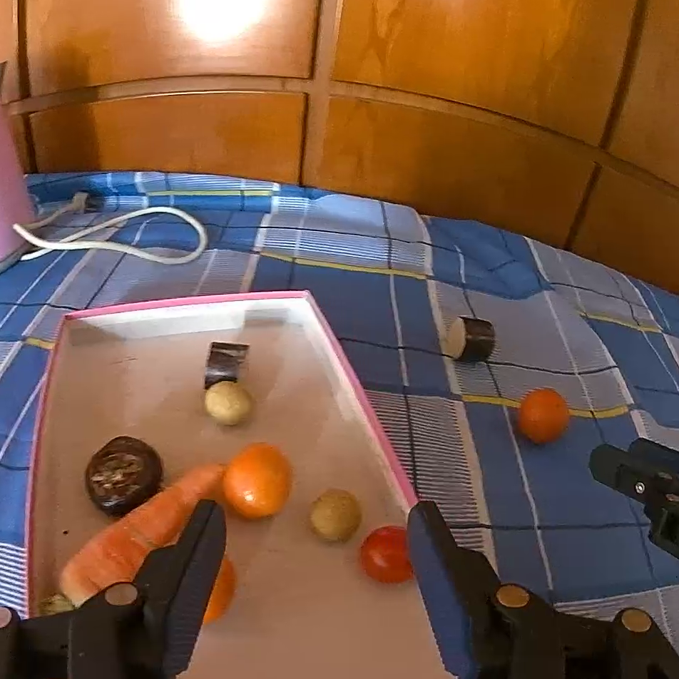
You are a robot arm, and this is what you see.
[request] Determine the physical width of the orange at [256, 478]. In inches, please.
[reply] 1.3 in
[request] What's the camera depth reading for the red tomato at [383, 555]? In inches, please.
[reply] 7.7 in
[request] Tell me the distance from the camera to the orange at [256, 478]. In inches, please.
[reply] 8.1 in
